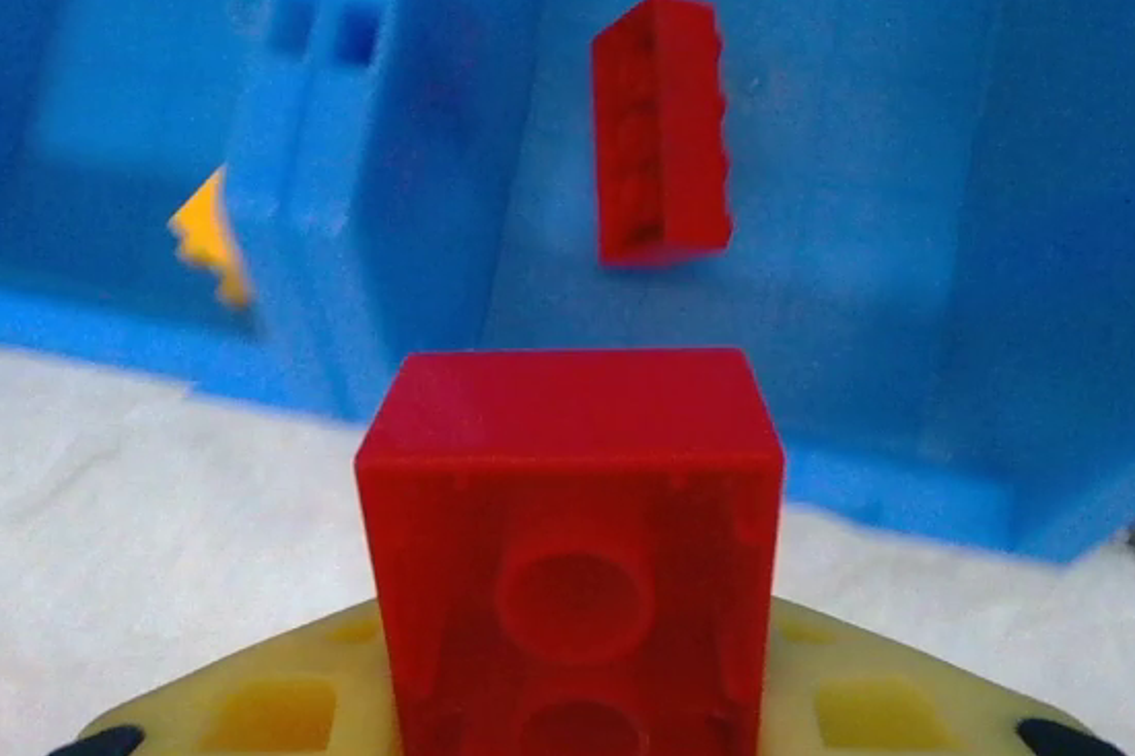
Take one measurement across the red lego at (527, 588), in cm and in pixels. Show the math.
True size ≈ 2.8 cm
Edges: (380, 588), (769, 588)
Size in pixels = 769 − 380 = 389 px
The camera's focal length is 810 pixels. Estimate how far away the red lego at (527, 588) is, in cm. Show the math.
Depth = focal length × true size / size in pixels = 810 × 2.8 / 389 = 5.8 cm
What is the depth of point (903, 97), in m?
0.226
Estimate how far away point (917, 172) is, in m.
0.223
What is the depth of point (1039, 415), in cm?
16.5
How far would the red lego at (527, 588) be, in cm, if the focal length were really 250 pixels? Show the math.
Depth = focal length × true size / size in pixels = 250 × 2.8 / 389 = 1.8 cm
